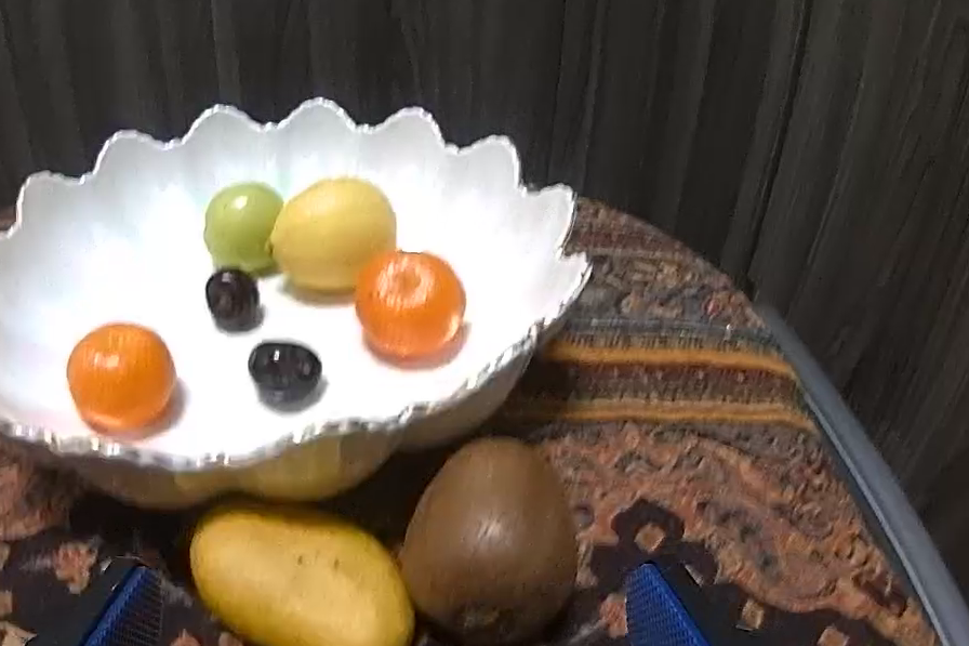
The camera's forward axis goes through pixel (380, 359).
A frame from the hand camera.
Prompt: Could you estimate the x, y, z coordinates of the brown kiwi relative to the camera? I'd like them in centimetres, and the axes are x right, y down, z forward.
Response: (2.6, 4.4, 17.4)

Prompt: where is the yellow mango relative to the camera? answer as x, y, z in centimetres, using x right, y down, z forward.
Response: (-2.6, 6.0, 18.3)

